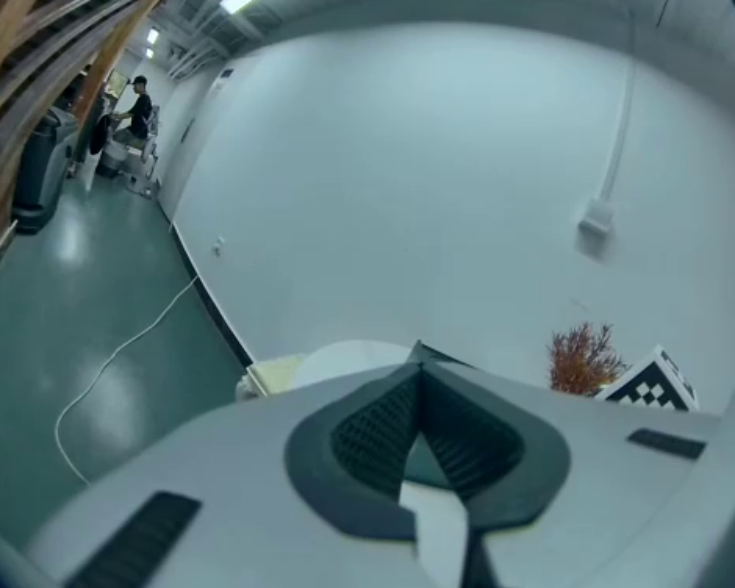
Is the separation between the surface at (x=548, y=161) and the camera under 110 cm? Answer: Yep
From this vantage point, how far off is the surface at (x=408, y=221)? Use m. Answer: 0.797 m or so.
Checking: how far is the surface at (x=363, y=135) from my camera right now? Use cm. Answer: Close to 91.1 cm.
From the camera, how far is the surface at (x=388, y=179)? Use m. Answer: Somewhere near 0.841 m.
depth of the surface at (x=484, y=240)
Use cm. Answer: 66.4 cm, roughly.
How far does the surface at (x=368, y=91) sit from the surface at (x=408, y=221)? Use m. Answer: Roughly 0.760 m in a straight line.
